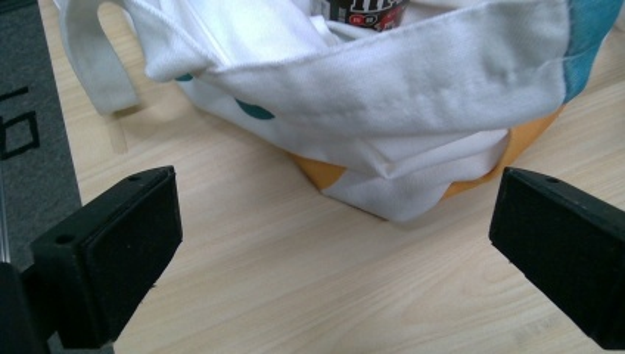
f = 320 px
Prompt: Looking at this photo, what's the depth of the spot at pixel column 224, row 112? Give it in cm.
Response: 18.8 cm

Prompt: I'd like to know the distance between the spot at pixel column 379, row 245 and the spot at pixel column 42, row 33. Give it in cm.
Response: 131.0 cm

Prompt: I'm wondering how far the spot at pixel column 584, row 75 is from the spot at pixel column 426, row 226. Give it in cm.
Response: 10.8 cm

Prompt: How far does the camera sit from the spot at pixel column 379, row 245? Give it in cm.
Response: 18.7 cm

